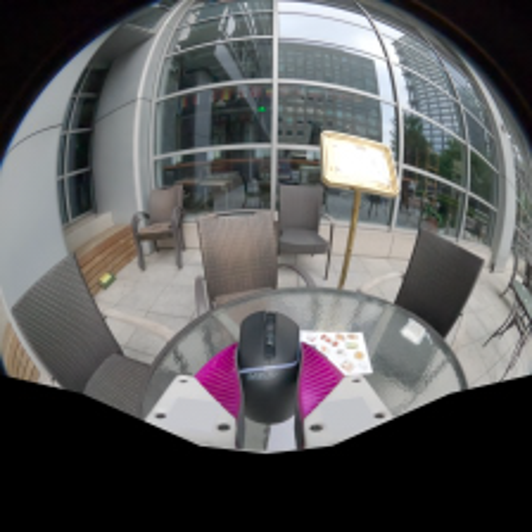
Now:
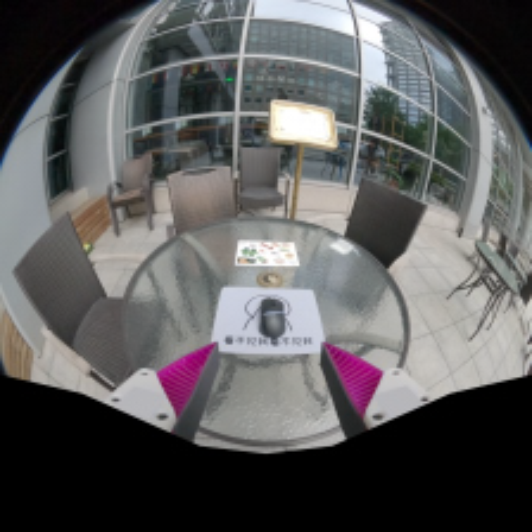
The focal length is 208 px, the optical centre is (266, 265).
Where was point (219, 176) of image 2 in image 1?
[258, 222]
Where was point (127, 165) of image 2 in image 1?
[154, 194]
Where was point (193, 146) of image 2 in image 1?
[227, 179]
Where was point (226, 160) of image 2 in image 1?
[262, 196]
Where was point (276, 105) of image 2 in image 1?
[329, 138]
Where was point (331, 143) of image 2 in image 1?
[391, 189]
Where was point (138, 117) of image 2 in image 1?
[168, 143]
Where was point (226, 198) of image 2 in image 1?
[267, 248]
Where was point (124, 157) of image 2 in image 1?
[153, 186]
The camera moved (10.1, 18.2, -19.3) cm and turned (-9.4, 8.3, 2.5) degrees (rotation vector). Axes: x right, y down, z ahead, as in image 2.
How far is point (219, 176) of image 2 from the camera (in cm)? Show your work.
Same point in image 1: (258, 222)
Lens distortion: too large to triangulate
Depth ≈ 143.8 cm
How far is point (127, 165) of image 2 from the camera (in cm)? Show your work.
Same point in image 1: (154, 194)
Lens distortion: too large to triangulate
Depth ≈ 224.0 cm
